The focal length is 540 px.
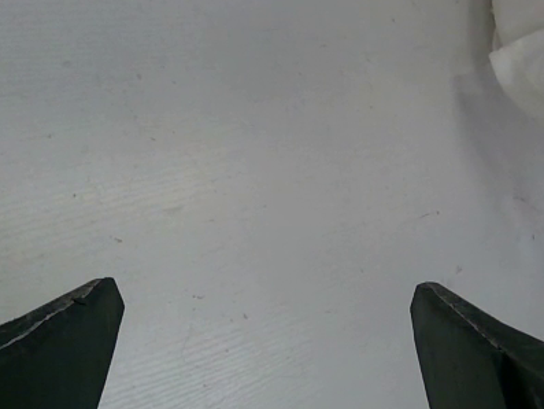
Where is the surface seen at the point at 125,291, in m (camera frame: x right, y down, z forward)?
(-0.082, 0.049, 0.302)

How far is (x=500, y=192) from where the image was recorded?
0.47m

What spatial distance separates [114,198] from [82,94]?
0.06 meters

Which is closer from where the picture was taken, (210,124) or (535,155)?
(210,124)

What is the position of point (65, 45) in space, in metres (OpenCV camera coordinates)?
(-0.117, -0.090, 0.311)

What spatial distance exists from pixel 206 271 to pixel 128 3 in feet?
0.56

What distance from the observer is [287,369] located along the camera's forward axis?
0.34 metres

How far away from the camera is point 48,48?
30.7 cm

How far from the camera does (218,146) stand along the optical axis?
0.35 m

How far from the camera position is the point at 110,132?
0.32 meters

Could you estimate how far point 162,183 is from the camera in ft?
1.06

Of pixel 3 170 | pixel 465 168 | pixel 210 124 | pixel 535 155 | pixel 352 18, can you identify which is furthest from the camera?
pixel 535 155

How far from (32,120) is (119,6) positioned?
9.0 cm

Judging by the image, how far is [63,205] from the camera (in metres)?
0.30

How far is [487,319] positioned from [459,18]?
0.43 meters

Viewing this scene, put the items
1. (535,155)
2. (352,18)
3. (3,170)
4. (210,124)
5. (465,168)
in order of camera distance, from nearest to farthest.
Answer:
(3,170) < (210,124) < (352,18) < (465,168) < (535,155)

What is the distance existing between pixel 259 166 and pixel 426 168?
0.15 m

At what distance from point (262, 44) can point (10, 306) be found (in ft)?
0.75

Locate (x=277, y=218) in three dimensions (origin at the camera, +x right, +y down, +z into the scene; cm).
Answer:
(0.4, 1.0, 35.6)

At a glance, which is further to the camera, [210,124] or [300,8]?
[300,8]

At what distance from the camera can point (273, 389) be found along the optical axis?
334 millimetres

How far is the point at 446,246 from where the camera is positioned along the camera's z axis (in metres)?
0.42

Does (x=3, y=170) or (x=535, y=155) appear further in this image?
(x=535, y=155)
